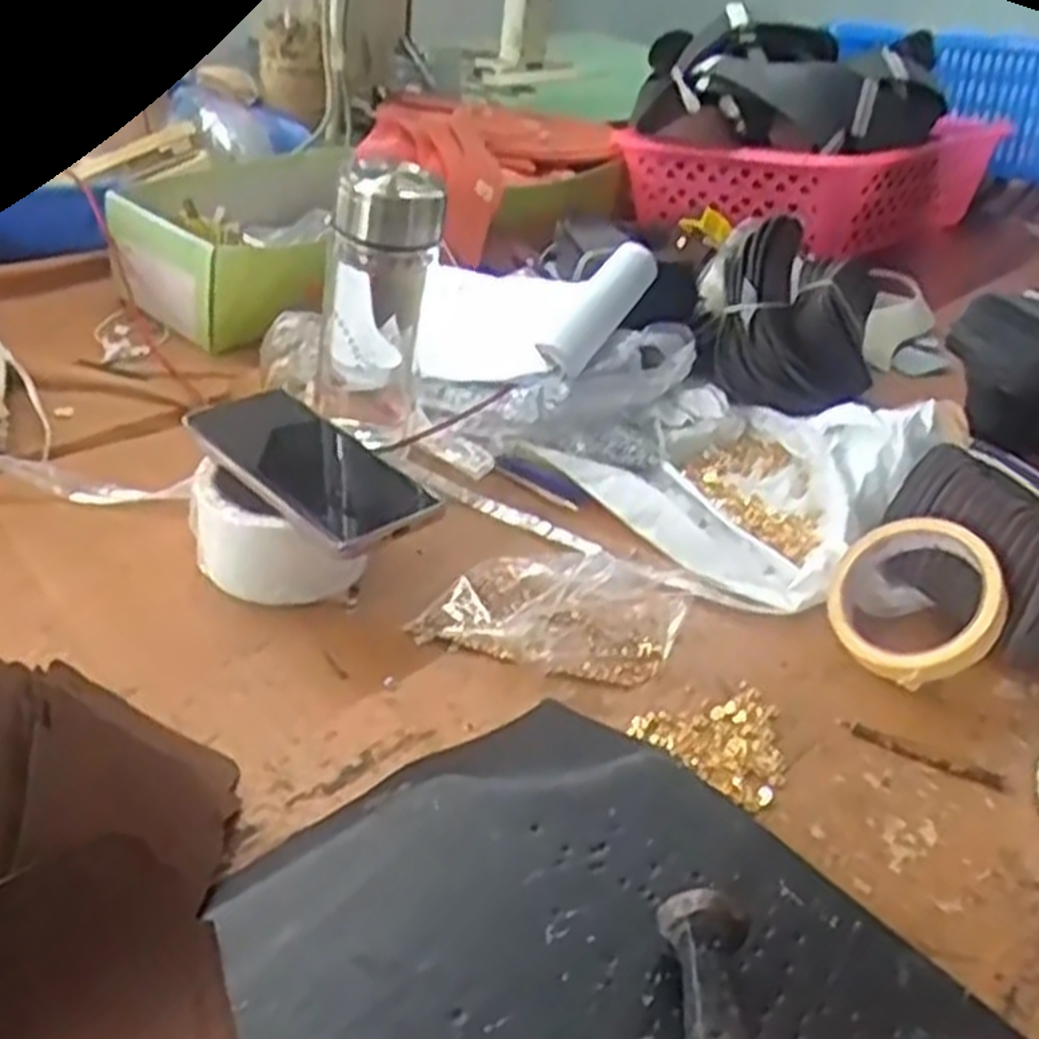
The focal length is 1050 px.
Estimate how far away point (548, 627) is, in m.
0.597
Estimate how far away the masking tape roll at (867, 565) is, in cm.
60.1
